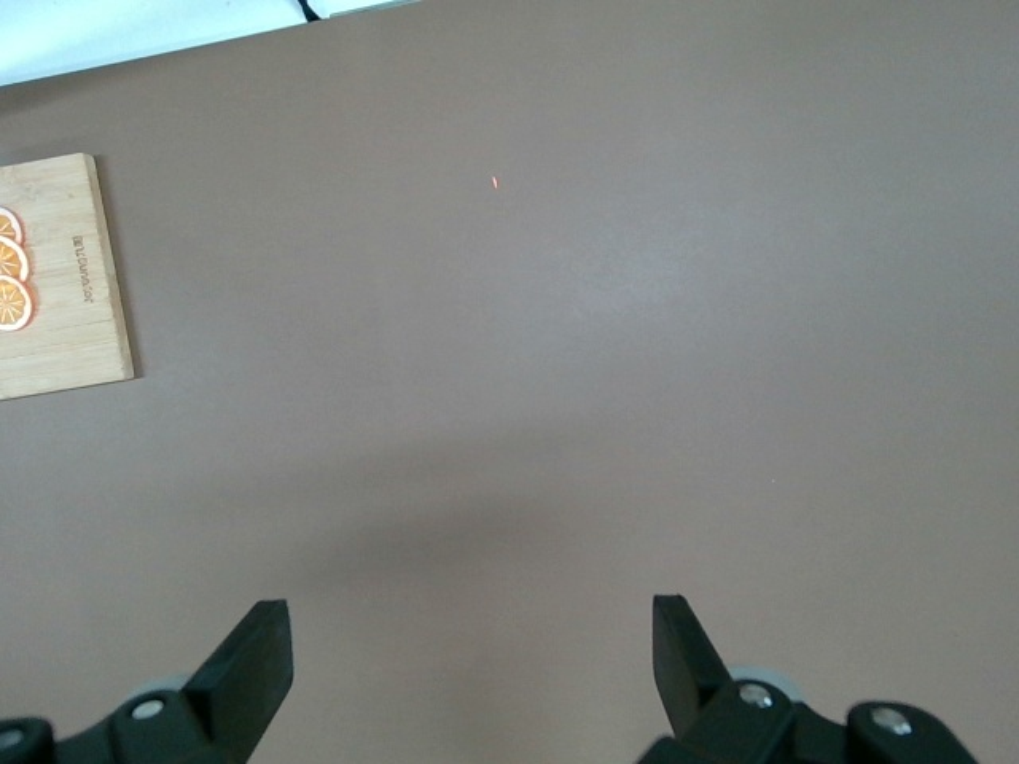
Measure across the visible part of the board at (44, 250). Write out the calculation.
Physical size ≈ 23.7 cm
Opposite edges: (30, 163), (68, 389)
Apparent size = sqrt((68 - 30)^2 + (389 - 163)^2) = 229 px
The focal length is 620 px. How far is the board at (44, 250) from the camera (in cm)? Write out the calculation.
Depth = focal length * physical size / apparent size = 620 * 23.7 / 229 = 64.2 cm
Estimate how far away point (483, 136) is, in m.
0.620
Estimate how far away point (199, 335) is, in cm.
65.4
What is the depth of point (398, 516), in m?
0.654
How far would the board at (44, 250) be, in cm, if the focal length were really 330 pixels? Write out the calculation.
Depth = focal length * physical size / apparent size = 330 * 23.7 / 229 = 34.2 cm
